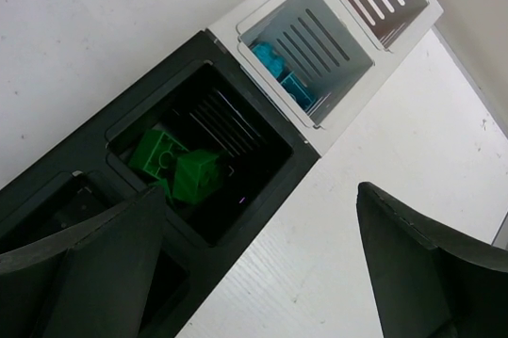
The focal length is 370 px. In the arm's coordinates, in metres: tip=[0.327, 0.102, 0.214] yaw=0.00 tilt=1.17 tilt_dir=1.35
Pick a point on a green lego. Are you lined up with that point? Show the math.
Green lego: at (198, 179)
Spot straight below the gripper: (178, 215)
Gap right in the picture ≈ 0.007 m
Gap up in the picture ≈ 0.024 m
Picture right, in the arm's axes = (cos(yaw), sin(yaw)) = (cos(0.00), sin(0.00)) = (1.000, 0.000)
Picture up, in the arm's axes = (-sin(yaw), cos(yaw)) = (0.000, 1.000)
Move = gap right * picture right + gap up * picture up = 0.007 * (1.000, 0.000) + 0.024 * (0.000, 1.000) = (0.007, 0.024) m
New position = tip + move = (0.327, 0.102) + (0.007, 0.024) = (0.334, 0.126) m
Distance to move = sqrt(0.007^2 + 0.024^2) = 0.025 m
Lined up (within 0.02 m)? 0.025 >= 0.02, so no
